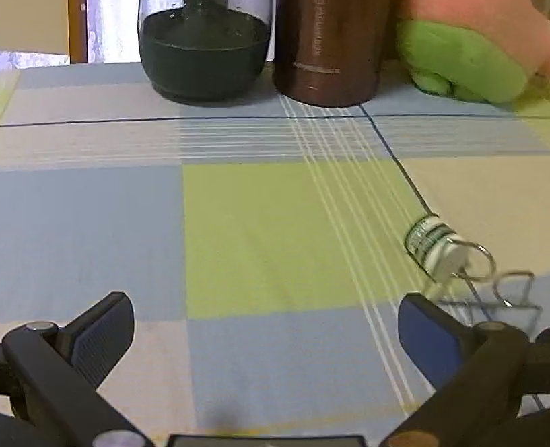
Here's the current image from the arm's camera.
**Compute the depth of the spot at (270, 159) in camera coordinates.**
Somewhere near 39.2 centimeters.

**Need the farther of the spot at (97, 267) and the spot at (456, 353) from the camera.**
I think the spot at (97, 267).

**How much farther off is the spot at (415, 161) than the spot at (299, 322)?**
That's about 13.1 centimeters.

